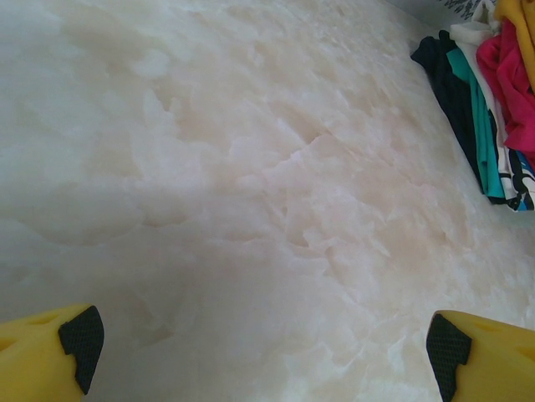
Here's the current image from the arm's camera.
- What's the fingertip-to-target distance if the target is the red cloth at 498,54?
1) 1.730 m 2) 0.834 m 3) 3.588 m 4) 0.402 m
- 4
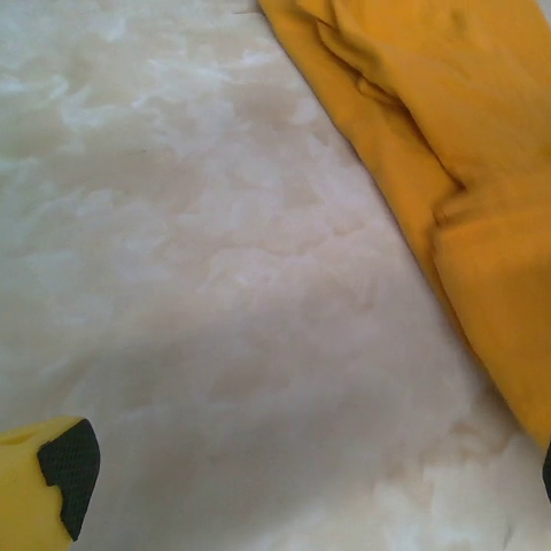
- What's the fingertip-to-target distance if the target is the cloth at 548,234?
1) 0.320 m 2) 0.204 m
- 2
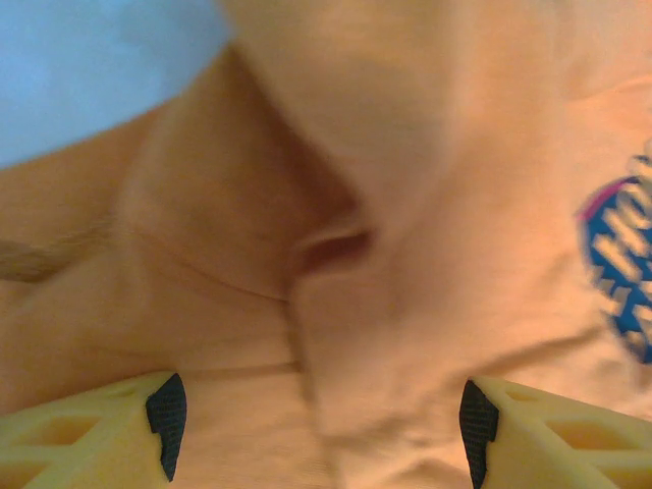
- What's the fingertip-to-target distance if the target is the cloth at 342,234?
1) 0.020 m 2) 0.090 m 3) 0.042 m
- 3
